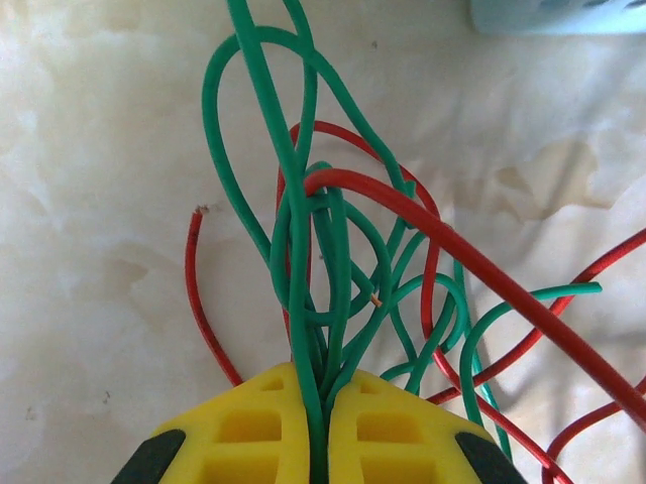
<question>How far back from the lens is the point at (x=478, y=194)?</question>
<answer>roughly 14 centimeters</answer>
<question>Let me know the depth of the point at (x=160, y=185).</question>
<answer>roughly 13 centimeters</answer>
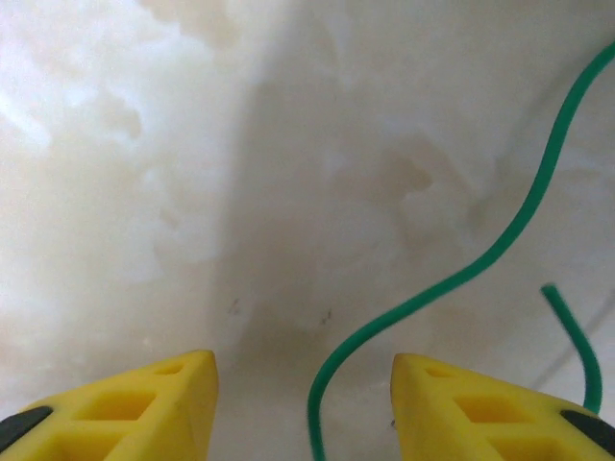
<question>How far back from the lens is the point at (x=284, y=191)?</question>
<answer>roughly 9 centimeters</answer>
<question>Let me know the depth of the point at (x=385, y=391).</question>
<answer>roughly 10 centimeters</answer>
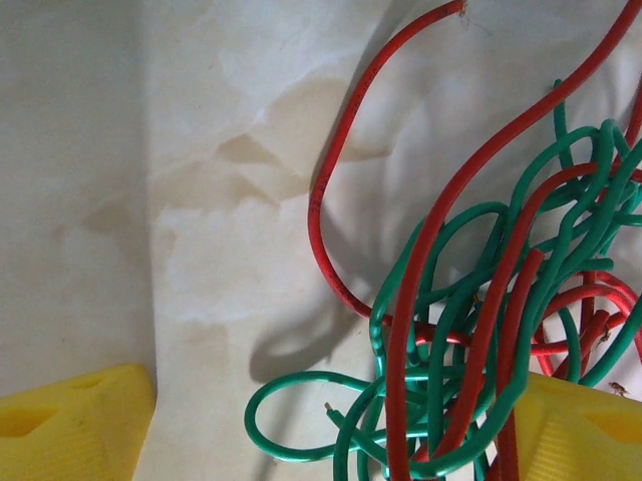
<question>How far back from the lens is the point at (x=286, y=164)?</question>
<answer>roughly 10 centimeters</answer>
<question>Let me know the depth of the point at (x=270, y=55).</question>
<answer>roughly 10 centimeters</answer>
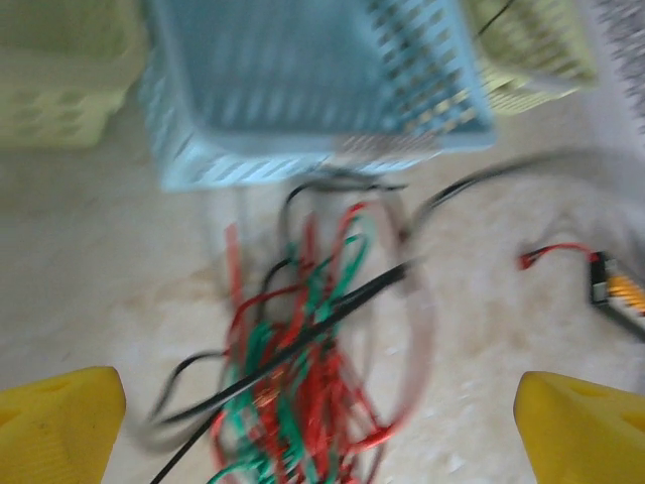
<question>How far back from the lens is the point at (x=127, y=441)?</question>
<answer>roughly 18 centimeters</answer>
<question>Let me know the depth of the point at (x=420, y=447).</question>
<answer>roughly 27 centimeters</answer>
